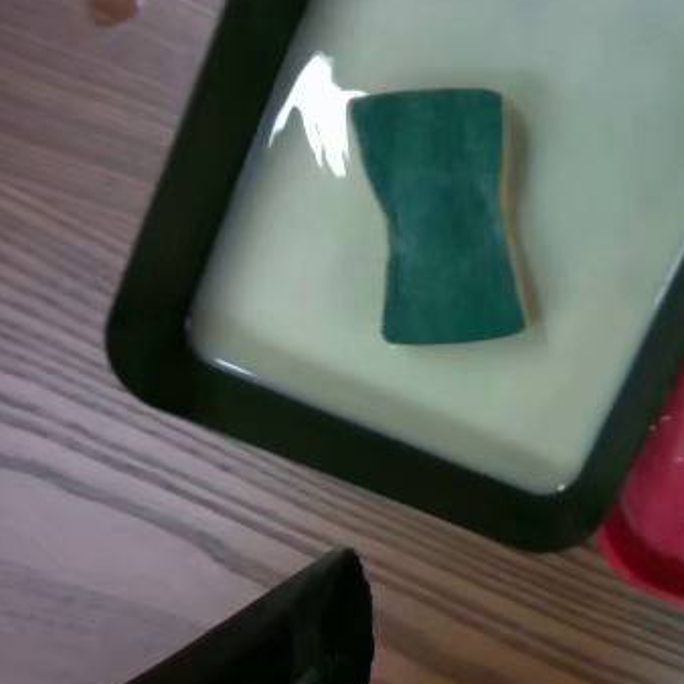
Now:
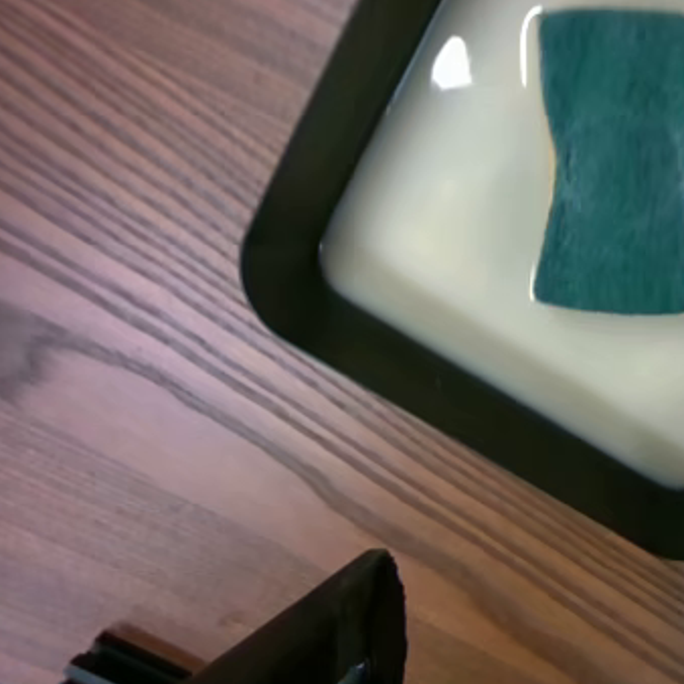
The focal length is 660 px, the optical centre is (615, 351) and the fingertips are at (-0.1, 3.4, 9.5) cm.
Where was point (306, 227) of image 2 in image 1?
[169, 307]
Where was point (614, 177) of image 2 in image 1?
[434, 228]
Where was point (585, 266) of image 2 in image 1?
[423, 306]
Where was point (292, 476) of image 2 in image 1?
[189, 546]
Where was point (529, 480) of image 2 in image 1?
[414, 506]
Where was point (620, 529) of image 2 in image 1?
[497, 537]
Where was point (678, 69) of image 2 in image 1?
[474, 133]
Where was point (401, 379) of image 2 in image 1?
[279, 431]
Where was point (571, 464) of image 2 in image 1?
[444, 485]
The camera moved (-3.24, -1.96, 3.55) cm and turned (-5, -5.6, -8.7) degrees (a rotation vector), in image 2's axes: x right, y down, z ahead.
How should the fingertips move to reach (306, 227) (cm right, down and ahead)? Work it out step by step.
Same point in image 1: (169, 307)
Lens distortion: small, but the parallax is too slight for a reliable depth
Estimated depth ~ 22.0 cm
Right of the camera = (x - centre x) * depth / focal length = (306 - 615) * 22.0 / 660 = -10.3 cm
Down from the camera = (y - centre y) * depth / focal length = (227 - 351) * 22.0 / 660 = -4.1 cm
From the fingertips = (right, down, depth) - fingertips = (-10.3, -4.1, 22.0) - (-0.1, 3.4, 9.5) = (-10.2, -7.5, 12.5) cm
Between the fingers? no
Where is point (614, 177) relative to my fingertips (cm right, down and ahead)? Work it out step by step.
Same point in image 1: (434, 228)
Lens distortion: small
Without the rotation = (434, 228) rotated by (5, 5.6, 8.7) degrees = (523, 149)
Shift in x = 523 - 614 = -91 px
Pixels from centre = 523 - 615 = -92 px
Depth = (focal length * move right - pixels from centre * move ahead) / shift = (660 * (-3.24) - (-92) * 3.55) / (-91) = (-2138.4 - (-326.6)) / (-91) = -1811.8 / (-91) = 19.9 cm
Right of the camera = (x - centre x) * depth / focal length = (614 - 615) * 19.9 / 660 = 0.0 cm
Down from the camera = (y - centre y) * depth / focal length = (177 - 351) * 19.9 / 660 = -5.2 cm
From the fingertips = (right, down, depth) - fingertips = (0.0, -5.2, 19.9) - (-0.1, 3.4, 9.5) = (0.1, -8.6, 10.4) cm
Between the fingers? no
